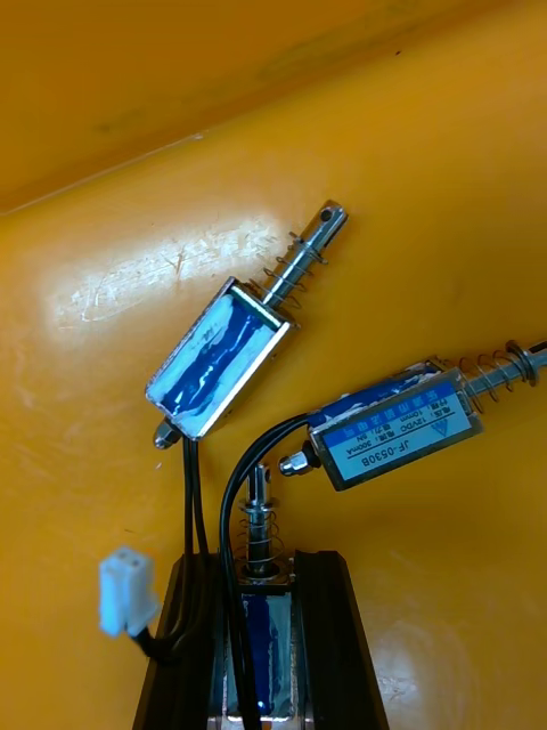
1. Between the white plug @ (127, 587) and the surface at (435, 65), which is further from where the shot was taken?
The surface at (435, 65)
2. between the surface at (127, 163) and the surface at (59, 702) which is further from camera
The surface at (59, 702)
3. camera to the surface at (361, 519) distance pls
About 4.0 inches
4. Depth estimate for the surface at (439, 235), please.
About 3.6 inches
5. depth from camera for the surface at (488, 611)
About 3.9 inches
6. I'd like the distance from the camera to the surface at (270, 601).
About 3.6 inches
